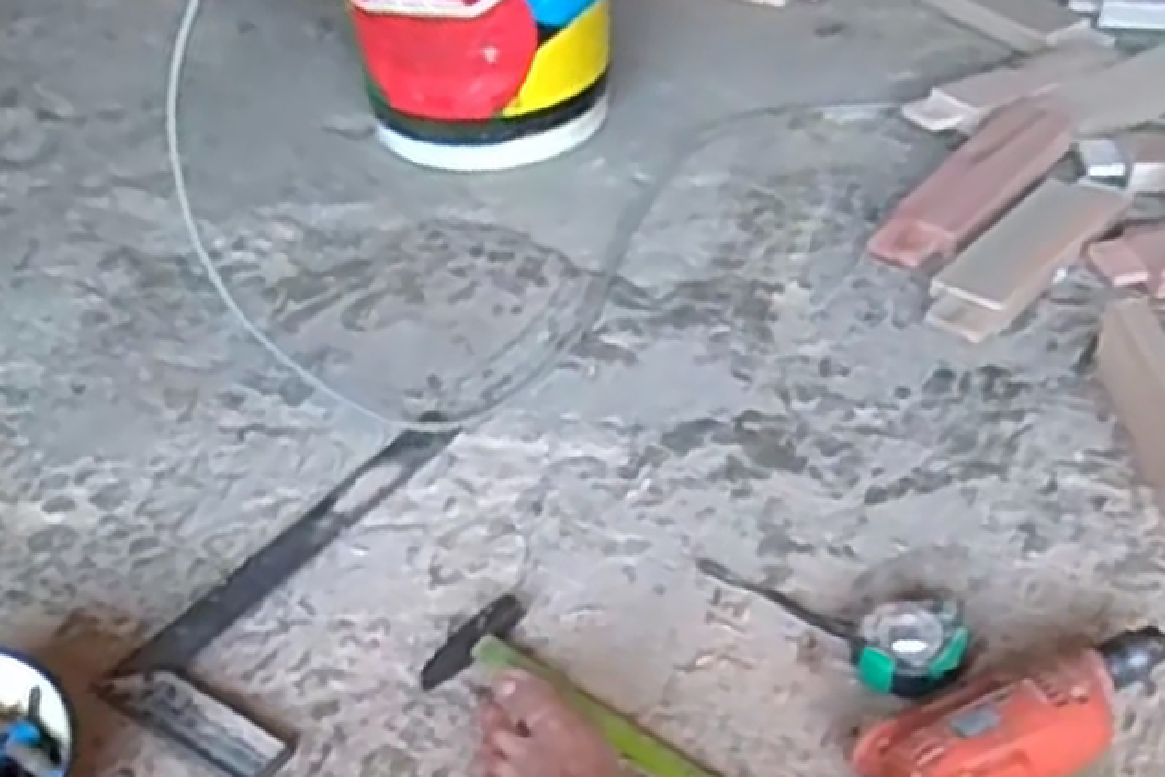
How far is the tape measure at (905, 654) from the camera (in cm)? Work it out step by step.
Opposite edges: (853, 644), (972, 644)
Actual span ≈ 7.9 cm
Apparent span = 972 - 853 = 119 px
Focal length ≈ 1410 px
Distance = focal length * actual span / apparent span = 1410 * 7.9 / 119 = 93.6 cm
